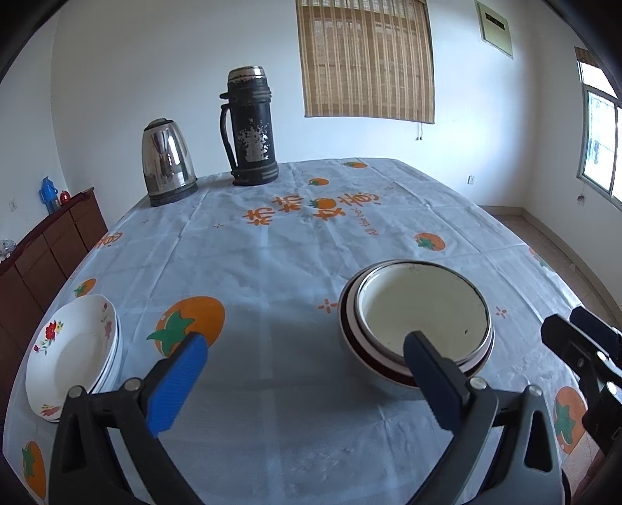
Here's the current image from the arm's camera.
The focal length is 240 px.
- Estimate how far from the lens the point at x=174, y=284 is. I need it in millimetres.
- 296 millimetres
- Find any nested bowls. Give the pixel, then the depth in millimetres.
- x=418, y=323, 175 millimetres
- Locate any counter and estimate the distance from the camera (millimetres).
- x=272, y=249, 348 millimetres
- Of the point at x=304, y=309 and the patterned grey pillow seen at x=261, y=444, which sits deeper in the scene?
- not in frame
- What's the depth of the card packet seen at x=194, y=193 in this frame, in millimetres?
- not in this picture
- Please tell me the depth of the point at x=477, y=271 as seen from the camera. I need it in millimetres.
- 277 millimetres
